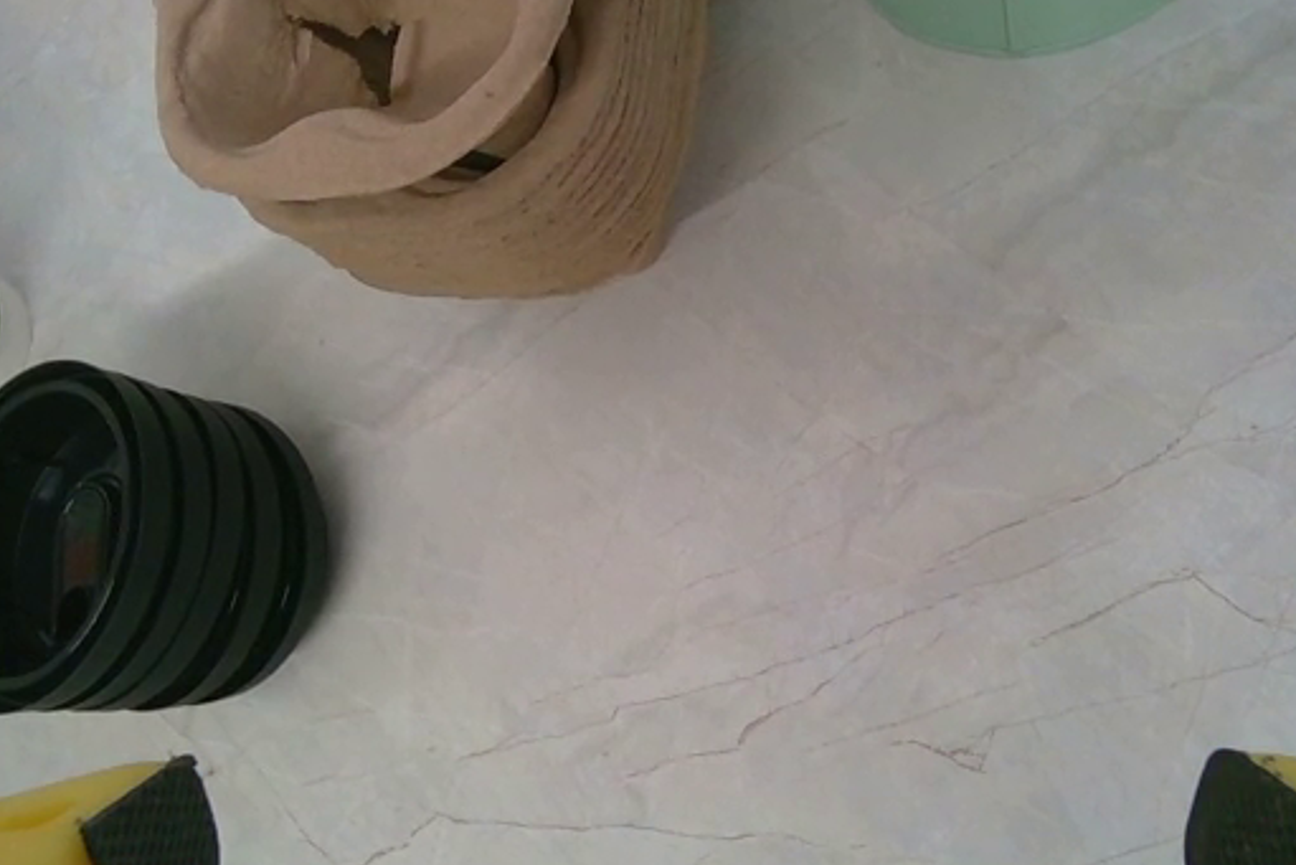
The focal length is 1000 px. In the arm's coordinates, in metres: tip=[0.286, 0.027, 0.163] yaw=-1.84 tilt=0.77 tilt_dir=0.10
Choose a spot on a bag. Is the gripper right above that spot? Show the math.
Bag: at (432, 26)
Spot straight below the gripper: (917, 733)
Error right in the picture ≈ -0.095 m
Error up in the picture ≈ 0.166 m
Picture right, in the arm's axes = (cos(yaw), sin(yaw)) = (cos(-1.84), sin(-1.84)) = (-0.266, -0.964)
Picture up, in the arm's axes = (-sin(yaw), cos(yaw)) = (0.964, -0.266)
Move = error right × picture right + error up × picture up = -0.095 × (-0.266, -0.964) + 0.166 × (0.964, -0.266) = (0.185, 0.047) m
New position = tip + move = (0.286, 0.027) + (0.185, 0.047) = (0.471, 0.074) m
Length of the move = √(0.185² + 0.047²) = 0.191 m
Lined up (within 0.02 m)? 0.191 ≥ 0.02, so no
